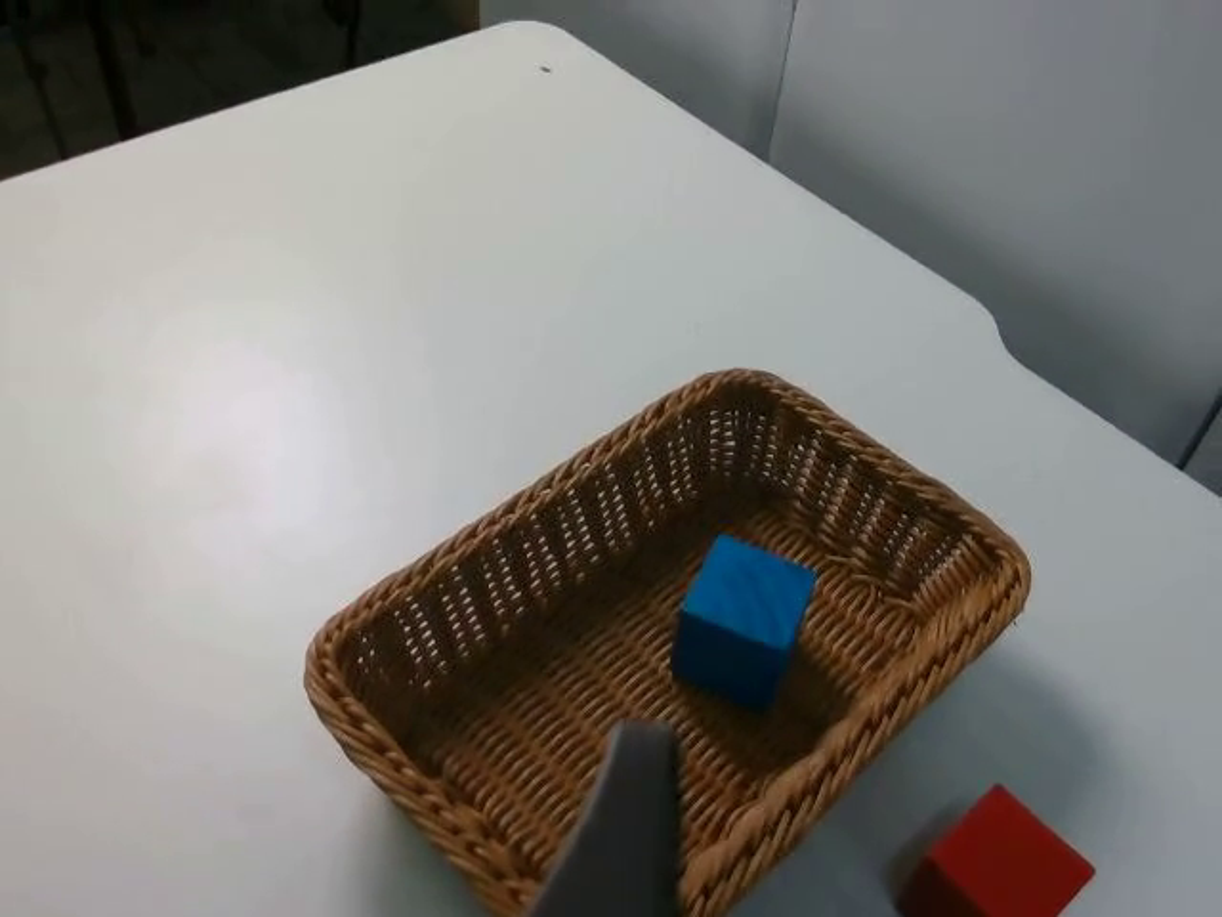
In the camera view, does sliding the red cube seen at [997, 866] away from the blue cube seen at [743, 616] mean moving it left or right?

right

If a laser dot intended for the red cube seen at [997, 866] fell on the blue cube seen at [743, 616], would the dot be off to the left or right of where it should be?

left

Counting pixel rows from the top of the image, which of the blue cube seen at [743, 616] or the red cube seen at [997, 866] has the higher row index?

the red cube

